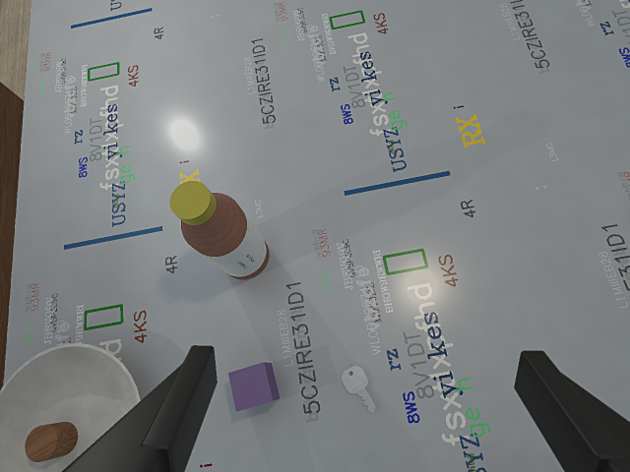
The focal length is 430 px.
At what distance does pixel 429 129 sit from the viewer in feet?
1.556

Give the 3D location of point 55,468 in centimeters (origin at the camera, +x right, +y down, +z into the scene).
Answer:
(-24.4, 21.9, 40.0)

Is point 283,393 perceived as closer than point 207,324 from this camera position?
Yes

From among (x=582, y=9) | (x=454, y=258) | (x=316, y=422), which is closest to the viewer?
(x=316, y=422)

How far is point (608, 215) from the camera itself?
1.390 feet

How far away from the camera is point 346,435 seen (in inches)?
15.24

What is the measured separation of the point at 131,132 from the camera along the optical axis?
51.5cm

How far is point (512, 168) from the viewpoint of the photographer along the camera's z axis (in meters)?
0.450

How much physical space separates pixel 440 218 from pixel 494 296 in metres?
0.093

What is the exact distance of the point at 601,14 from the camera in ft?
1.631

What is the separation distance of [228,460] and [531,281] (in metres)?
0.331

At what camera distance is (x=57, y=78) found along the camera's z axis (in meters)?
0.554

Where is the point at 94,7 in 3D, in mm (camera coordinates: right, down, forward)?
(-304, -315, 586)

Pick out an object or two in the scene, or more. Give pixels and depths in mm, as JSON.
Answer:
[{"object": "cube", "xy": [253, 385], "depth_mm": 376}, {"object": "key", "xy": [357, 384], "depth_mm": 396}, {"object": "bowl", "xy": [62, 396], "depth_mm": 421}, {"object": "bottle", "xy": [220, 230], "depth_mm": 329}, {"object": "cylinder", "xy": [50, 442], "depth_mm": 380}]

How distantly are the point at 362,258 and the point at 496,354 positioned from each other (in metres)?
0.154

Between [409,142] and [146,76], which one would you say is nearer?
[409,142]

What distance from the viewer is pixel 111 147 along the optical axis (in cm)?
51.1

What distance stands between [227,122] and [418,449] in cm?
40.0
